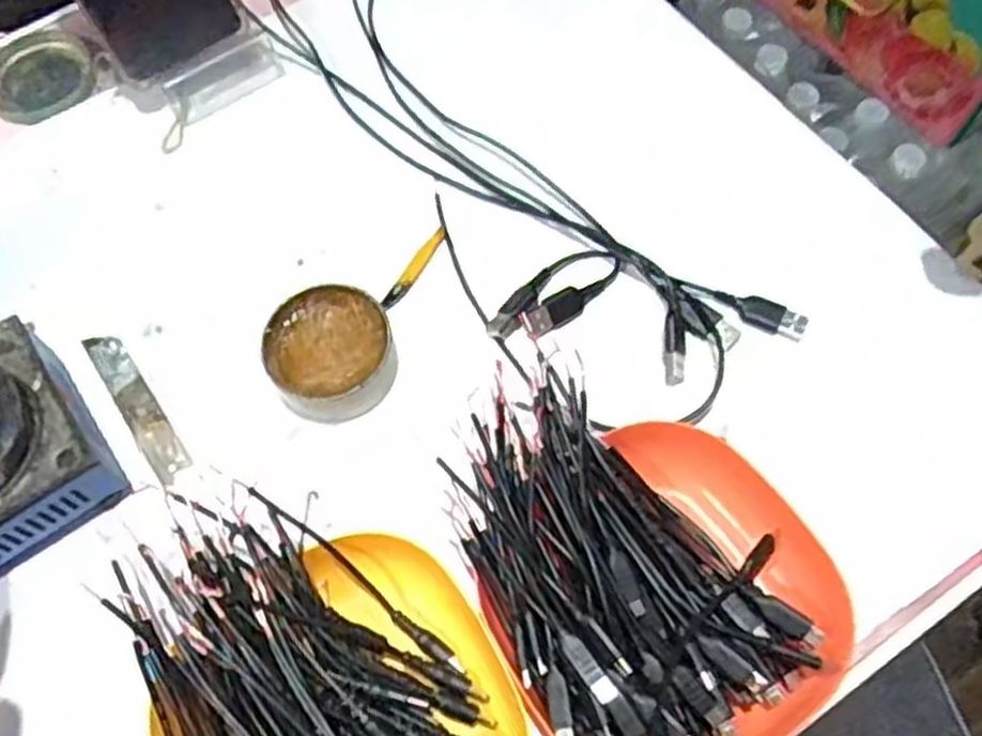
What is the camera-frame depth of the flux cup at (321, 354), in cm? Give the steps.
Edges: (331, 283), (331, 424)
True span across the view ≈ 7.1 cm
Span in pixels = 424 - 283 = 141 px
Focal length ≈ 860 px
Distance from the camera = focal length * true span / span in pixels = 860 * 7.1 / 141 = 43.3 cm
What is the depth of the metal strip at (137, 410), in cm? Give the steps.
Edges: (90, 338), (173, 482)
True span across the view ≈ 8.5 cm
Span in pixels = sqrt((173 - 90)^2 + (482 - 338)^2) = 166 px
Distance from the camera = focal length * true span / span in pixels = 860 * 8.5 / 166 = 44.0 cm
